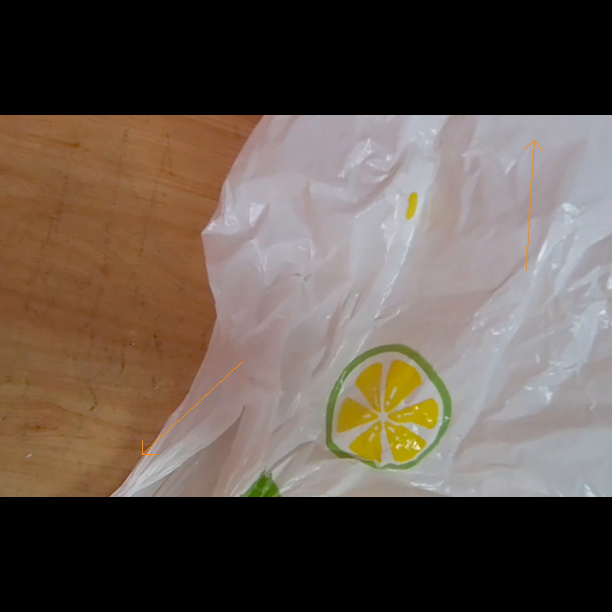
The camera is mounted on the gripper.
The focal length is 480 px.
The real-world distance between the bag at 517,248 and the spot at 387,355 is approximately 0.066 m.
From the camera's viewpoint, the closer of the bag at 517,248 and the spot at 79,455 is the bag at 517,248.
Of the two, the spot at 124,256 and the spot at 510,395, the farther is the spot at 124,256.
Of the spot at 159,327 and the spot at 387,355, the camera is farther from the spot at 159,327.
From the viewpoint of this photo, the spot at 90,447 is 0.237 m away.
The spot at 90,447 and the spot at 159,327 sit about 0.071 m from each other.
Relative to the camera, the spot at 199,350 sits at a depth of 0.273 m.
